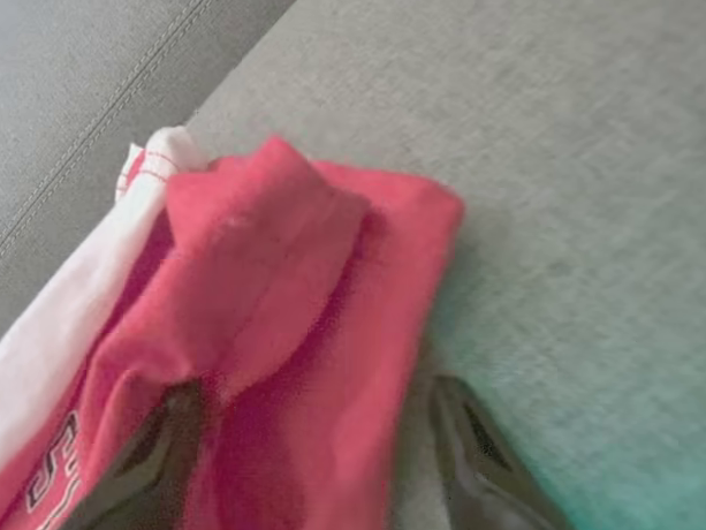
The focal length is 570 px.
Is the gap between the camera and point [36, 69] smaller than 18 centimetres?
No

Seen from the camera, which is farther off, point [668, 341] or point [537, 240]?
Point [537, 240]

I'm checking: point [355, 112] further than 10 centimetres from the camera?
Yes

What's the distance to point [655, 149] from the camera position? Roughly is fine. Don't use digits.
Ten centimetres

